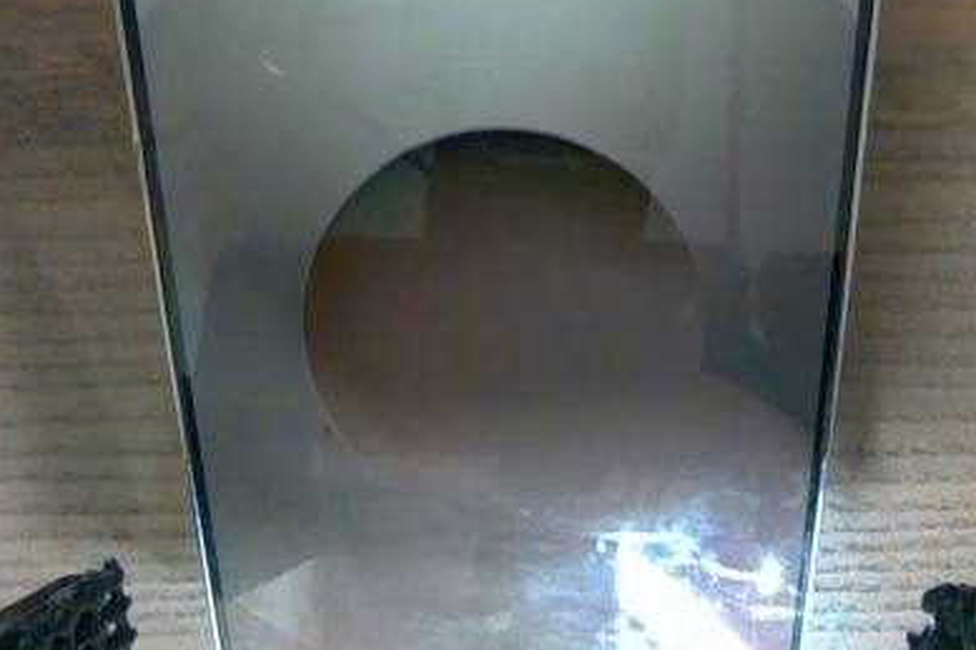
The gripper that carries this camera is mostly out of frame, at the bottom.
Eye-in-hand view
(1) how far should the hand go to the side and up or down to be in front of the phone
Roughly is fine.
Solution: 0 cm to the left / 6 cm up
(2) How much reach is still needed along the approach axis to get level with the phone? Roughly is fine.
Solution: 2 cm
